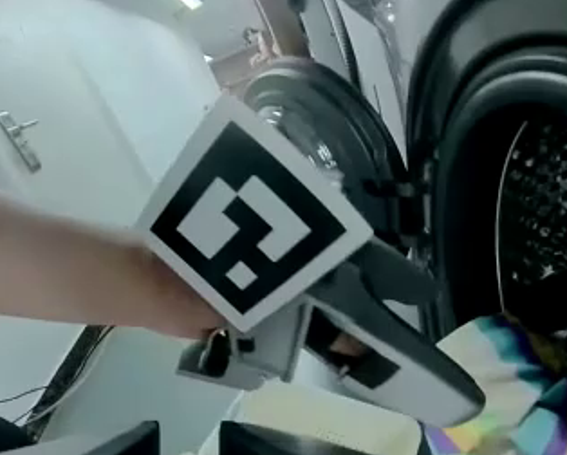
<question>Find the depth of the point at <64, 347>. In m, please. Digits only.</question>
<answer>0.817</answer>
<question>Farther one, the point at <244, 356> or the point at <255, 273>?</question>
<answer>point at <244, 356></answer>
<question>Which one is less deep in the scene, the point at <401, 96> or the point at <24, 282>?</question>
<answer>point at <24, 282></answer>
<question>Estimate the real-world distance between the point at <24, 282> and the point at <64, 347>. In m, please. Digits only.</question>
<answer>1.157</answer>
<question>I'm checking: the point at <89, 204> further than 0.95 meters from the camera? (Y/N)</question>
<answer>Y</answer>
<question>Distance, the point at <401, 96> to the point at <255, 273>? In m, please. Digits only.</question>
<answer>0.376</answer>
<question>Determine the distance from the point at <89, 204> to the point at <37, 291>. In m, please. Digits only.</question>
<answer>1.479</answer>
